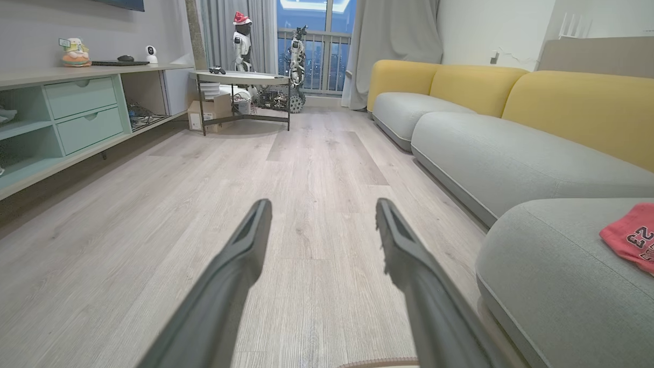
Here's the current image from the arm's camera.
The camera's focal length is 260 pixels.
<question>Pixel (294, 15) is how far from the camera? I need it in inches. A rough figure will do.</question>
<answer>I'd estimate 130 in.</answer>
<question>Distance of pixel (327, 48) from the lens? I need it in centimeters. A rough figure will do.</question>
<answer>Approximately 348 cm.</answer>
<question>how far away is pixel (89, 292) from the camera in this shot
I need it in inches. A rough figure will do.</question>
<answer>About 28 in.</answer>
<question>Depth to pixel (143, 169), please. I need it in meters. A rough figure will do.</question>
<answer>Pixel (143, 169) sits about 1.41 m away.</answer>
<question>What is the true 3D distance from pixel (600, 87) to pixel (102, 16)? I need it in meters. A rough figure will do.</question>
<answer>It's about 2.76 m.</answer>
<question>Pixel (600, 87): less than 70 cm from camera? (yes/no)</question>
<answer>No</answer>
